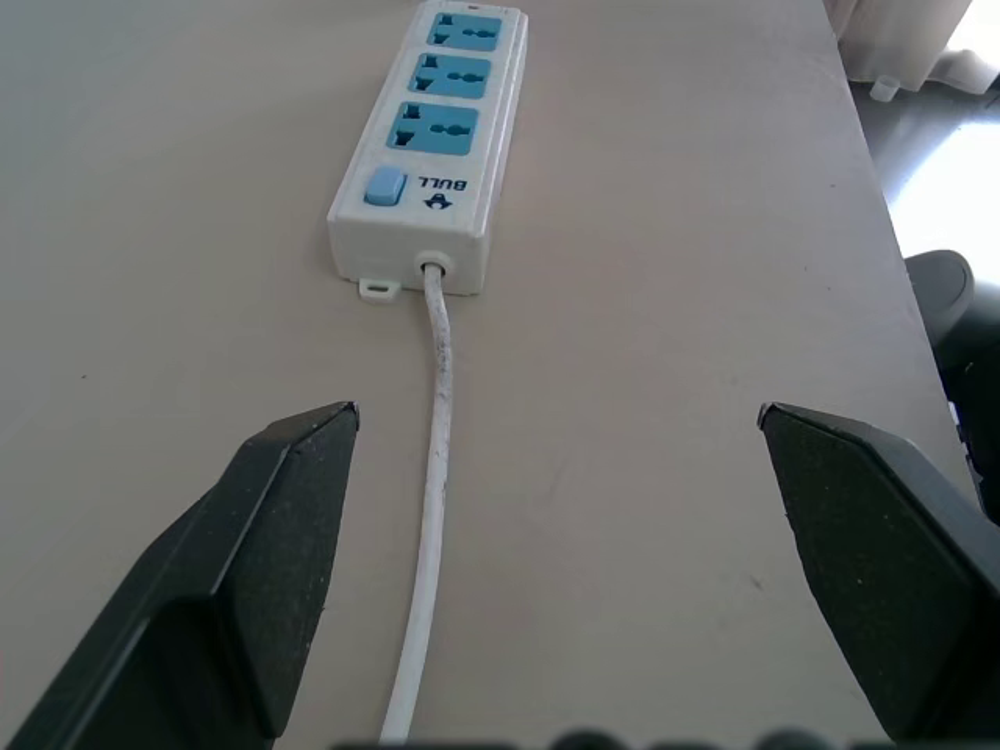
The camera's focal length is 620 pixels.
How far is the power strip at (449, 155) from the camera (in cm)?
22.9
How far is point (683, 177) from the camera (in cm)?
28.0
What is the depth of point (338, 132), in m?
0.286
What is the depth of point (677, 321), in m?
0.230
